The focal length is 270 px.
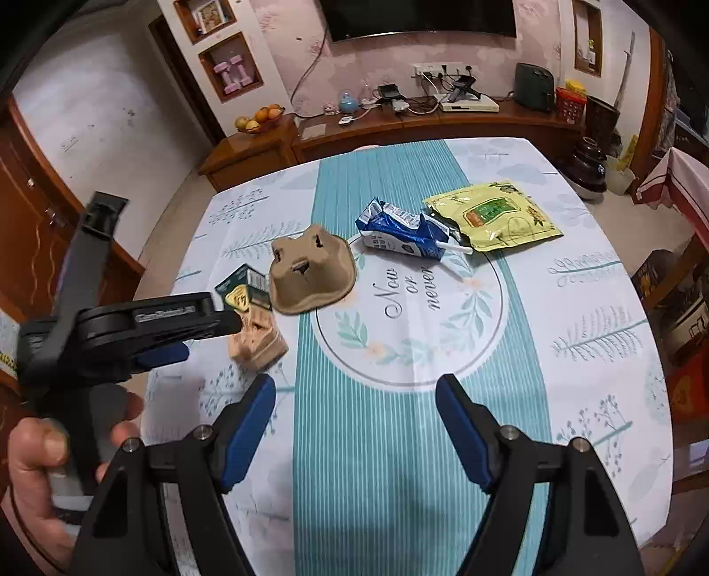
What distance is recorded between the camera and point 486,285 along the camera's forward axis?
0.25m

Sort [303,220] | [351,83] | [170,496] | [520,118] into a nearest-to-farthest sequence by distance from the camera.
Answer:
[170,496]
[303,220]
[520,118]
[351,83]

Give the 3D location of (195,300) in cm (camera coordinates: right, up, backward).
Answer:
(-9.1, 0.3, -13.4)

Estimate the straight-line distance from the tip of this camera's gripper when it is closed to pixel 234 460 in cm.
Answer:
7.4

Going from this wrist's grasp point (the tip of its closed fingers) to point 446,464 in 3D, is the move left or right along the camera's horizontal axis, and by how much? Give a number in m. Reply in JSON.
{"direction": "right", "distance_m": 0.071}

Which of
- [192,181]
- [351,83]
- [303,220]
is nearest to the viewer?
[303,220]

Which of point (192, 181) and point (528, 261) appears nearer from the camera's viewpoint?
point (528, 261)

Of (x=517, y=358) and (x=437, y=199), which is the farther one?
(x=437, y=199)

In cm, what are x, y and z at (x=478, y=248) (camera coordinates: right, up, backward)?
(12.4, 5.7, -25.0)

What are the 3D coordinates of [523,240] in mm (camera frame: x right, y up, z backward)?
(186, 71, -252)

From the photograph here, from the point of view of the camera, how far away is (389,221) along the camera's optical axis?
29.2 centimetres

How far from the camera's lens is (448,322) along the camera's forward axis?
242mm

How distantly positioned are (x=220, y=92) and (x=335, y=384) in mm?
1707

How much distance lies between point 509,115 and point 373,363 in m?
1.54

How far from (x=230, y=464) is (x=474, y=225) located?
0.31 meters

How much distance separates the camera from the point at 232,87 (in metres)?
1.06

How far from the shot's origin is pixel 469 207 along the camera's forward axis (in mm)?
289

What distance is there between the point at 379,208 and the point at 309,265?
10.5 centimetres

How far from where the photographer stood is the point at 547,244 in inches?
10.09

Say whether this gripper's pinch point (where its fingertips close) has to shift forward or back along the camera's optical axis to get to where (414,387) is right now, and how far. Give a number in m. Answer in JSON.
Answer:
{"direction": "forward", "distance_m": 0.091}

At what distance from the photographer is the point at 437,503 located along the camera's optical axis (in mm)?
165

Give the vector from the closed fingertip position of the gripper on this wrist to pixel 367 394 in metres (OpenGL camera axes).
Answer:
(0.009, -0.041, -0.097)

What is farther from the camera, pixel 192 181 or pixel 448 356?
pixel 192 181

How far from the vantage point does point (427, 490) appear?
0.17m

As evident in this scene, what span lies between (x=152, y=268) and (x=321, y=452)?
2101 mm

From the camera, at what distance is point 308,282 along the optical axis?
0.27m

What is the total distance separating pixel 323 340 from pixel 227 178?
1.31 meters
